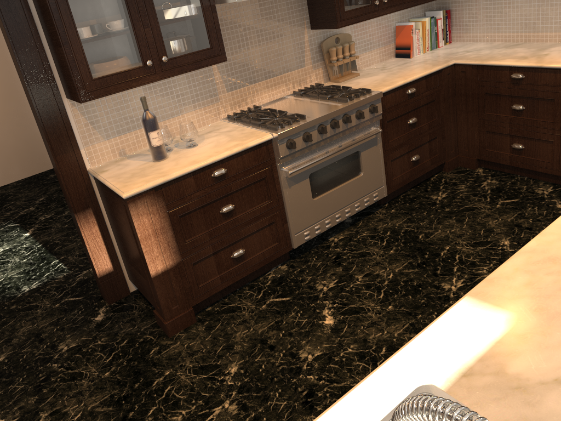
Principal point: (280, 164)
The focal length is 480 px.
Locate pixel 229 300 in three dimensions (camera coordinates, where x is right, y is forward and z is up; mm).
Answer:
(-314, 2962, -829)

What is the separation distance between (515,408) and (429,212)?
8.55 feet

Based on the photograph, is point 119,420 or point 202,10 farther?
point 202,10

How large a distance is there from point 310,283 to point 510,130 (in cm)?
195

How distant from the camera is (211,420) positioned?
2.17m

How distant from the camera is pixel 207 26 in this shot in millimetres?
2846

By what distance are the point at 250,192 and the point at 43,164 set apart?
4.20 metres

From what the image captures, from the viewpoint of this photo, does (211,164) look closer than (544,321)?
No

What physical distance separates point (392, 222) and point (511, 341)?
235 centimetres

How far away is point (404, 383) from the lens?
3.51 feet

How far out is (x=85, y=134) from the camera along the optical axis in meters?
2.84

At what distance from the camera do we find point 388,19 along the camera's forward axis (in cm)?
414

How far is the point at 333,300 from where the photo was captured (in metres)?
2.79

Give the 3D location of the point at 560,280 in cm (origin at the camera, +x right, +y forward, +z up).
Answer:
(74, 128, -31)

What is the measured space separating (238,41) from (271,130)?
0.77 meters

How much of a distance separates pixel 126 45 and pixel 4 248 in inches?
104

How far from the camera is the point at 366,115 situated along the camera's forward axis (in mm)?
3280

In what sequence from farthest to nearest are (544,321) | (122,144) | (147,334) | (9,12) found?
(122,144), (147,334), (9,12), (544,321)

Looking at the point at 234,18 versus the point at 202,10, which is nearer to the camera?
the point at 202,10

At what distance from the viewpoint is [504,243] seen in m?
3.00

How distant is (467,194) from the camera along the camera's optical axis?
3.64 meters

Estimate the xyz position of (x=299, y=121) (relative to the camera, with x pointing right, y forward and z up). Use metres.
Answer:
(0.12, 2.98, 0.26)

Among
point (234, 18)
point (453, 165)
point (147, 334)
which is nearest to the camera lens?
point (147, 334)
